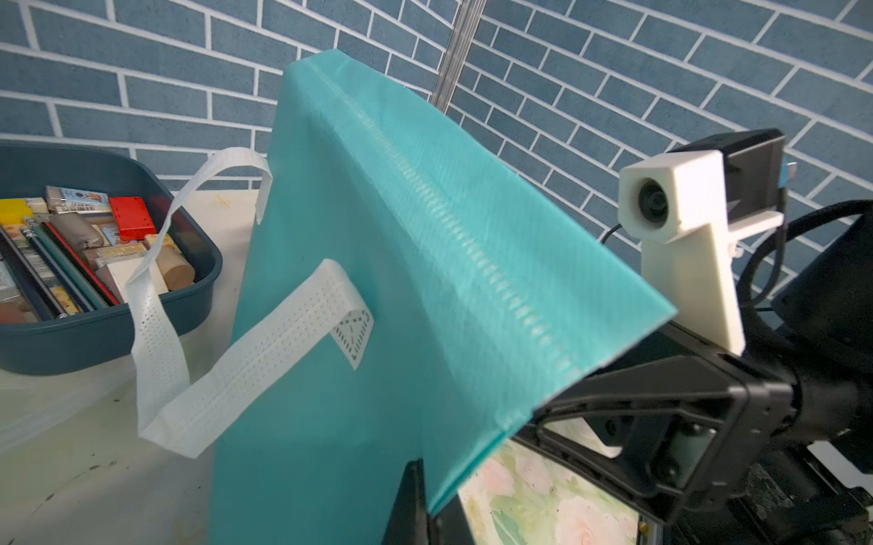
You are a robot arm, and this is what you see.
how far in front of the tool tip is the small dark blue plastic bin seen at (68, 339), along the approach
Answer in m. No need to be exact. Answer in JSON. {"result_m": 0.12}
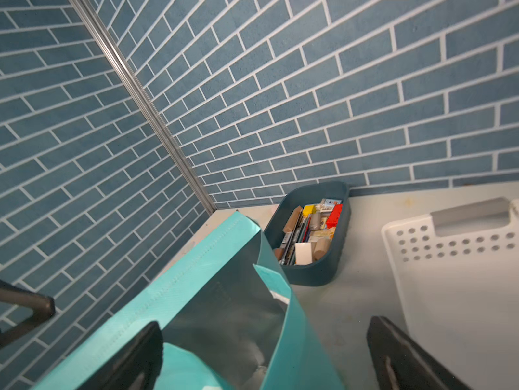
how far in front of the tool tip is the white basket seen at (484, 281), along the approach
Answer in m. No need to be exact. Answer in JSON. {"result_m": 0.16}
